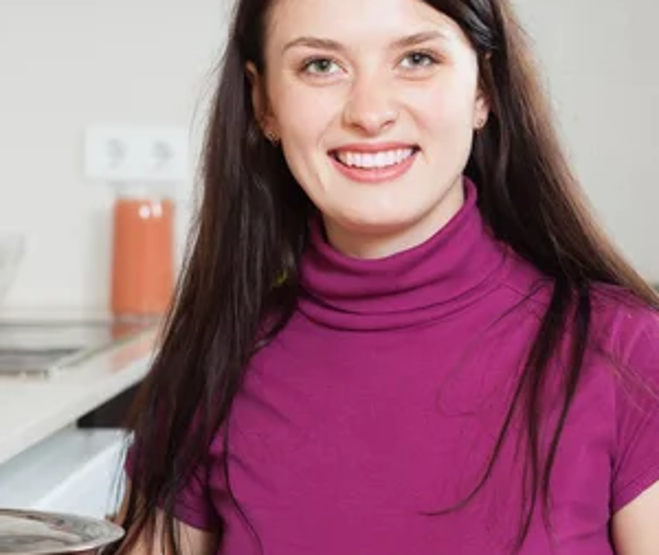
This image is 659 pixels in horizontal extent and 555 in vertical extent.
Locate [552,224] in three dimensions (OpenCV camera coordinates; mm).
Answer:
(196, -47, 1799)

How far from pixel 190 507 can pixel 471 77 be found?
1.44 ft

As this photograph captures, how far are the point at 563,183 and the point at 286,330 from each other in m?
0.28

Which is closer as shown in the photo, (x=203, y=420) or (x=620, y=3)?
(x=203, y=420)

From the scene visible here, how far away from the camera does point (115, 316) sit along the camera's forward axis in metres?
3.65

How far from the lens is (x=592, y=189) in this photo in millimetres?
3704

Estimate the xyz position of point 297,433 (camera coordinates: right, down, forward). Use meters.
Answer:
(-0.03, 0.13, 1.72)

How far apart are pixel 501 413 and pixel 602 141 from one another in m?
2.08

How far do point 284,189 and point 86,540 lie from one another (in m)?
0.80

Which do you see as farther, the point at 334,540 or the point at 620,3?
the point at 620,3

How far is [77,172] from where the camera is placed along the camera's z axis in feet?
12.4

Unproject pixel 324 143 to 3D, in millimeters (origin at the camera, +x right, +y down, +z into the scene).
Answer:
(-4, -110, 1687)

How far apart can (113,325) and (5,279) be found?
209 millimetres

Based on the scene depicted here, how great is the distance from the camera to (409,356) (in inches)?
68.4

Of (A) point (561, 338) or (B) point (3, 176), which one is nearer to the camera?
(A) point (561, 338)

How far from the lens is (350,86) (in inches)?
65.8

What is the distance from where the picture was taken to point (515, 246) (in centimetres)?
181

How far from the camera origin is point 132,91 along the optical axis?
3770mm

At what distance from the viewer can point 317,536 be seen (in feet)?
5.45

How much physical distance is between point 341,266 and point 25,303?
2.08m

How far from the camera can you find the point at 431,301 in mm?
1748
